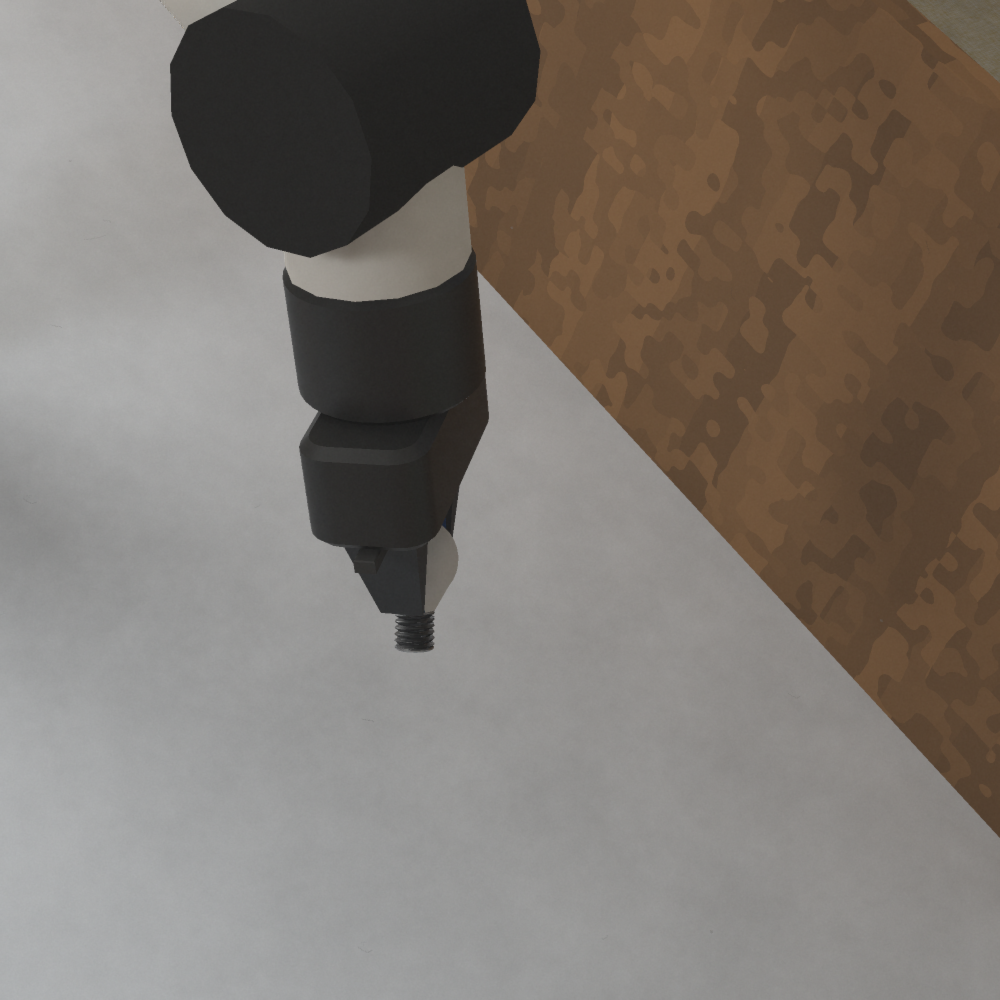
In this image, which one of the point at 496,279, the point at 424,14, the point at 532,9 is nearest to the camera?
the point at 424,14

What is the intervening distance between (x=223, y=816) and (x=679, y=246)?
1.347ft

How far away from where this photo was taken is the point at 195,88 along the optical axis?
726 millimetres

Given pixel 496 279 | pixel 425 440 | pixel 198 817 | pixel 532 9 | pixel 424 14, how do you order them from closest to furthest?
pixel 424 14
pixel 425 440
pixel 198 817
pixel 532 9
pixel 496 279

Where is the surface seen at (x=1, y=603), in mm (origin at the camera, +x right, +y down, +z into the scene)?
(-255, 53, 1063)

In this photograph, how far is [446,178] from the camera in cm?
74.9

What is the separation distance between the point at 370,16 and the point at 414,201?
0.071 meters

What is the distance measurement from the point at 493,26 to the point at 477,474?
499 millimetres

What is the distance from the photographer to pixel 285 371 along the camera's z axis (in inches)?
48.07

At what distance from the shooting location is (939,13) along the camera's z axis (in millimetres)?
3288

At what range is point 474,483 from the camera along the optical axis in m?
1.205

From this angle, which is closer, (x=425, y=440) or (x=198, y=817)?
(x=425, y=440)

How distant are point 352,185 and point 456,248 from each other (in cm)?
7.1

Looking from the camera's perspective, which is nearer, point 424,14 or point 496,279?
point 424,14

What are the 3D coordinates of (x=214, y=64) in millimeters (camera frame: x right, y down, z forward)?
(-98, -149, 714)

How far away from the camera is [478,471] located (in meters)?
1.212

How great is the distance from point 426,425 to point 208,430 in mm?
415

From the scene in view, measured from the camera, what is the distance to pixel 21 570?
1079 mm

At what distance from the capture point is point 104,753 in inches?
40.28

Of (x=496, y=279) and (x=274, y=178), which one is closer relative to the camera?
(x=274, y=178)

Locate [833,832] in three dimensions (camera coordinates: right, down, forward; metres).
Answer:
(0.179, 0.178, 1.114)

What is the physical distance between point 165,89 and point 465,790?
1.782ft

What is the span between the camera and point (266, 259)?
127.7 cm
